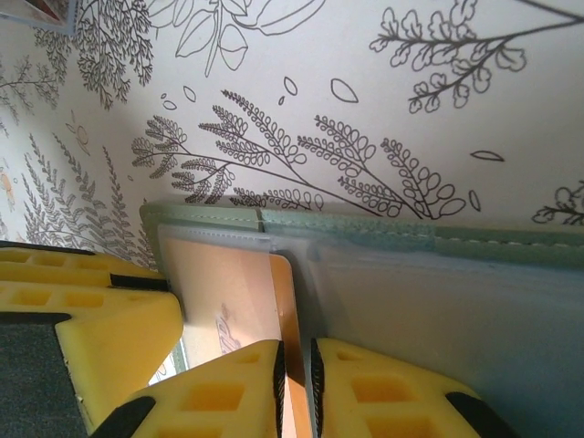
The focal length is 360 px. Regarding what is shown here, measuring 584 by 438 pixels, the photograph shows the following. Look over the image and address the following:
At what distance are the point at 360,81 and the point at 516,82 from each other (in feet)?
0.086

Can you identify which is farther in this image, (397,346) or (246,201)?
(246,201)

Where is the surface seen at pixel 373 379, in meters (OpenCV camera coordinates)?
(0.016, 0.032, 0.070)

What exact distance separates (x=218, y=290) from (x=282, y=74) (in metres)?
0.064

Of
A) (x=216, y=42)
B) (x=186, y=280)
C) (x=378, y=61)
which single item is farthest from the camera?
(x=186, y=280)

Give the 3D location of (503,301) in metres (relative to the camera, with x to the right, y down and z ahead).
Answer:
(0.036, 0.014, 0.060)

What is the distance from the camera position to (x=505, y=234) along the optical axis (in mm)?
60

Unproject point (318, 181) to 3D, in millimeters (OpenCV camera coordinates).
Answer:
(5, -9, 81)

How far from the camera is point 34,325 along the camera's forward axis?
3.13 inches

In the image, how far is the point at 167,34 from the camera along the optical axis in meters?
0.096

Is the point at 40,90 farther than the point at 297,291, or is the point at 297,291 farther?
the point at 40,90

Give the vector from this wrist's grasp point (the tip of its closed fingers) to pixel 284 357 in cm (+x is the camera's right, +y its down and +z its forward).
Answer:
(-0.4, 0.1, 0.1)

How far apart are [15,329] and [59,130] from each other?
0.107 metres

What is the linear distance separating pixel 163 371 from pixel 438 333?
0.138 m

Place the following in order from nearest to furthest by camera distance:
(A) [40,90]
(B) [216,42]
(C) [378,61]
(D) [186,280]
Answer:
(C) [378,61], (B) [216,42], (D) [186,280], (A) [40,90]

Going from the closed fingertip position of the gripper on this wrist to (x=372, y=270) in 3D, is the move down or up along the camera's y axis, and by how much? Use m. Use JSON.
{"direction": "up", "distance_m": 0.025}

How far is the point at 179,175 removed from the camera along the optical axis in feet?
0.366

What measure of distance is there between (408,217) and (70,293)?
0.092m

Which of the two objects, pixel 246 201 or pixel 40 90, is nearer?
pixel 246 201

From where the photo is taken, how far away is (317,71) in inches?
2.87

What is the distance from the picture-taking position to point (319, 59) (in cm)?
7.2

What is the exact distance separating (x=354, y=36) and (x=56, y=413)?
10.8cm

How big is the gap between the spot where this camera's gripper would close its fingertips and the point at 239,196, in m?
0.045

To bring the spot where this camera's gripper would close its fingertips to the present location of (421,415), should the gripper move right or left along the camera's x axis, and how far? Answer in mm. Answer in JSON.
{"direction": "right", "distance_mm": 19}

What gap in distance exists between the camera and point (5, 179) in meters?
0.220

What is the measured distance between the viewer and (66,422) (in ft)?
0.283

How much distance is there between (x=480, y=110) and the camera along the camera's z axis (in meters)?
0.058
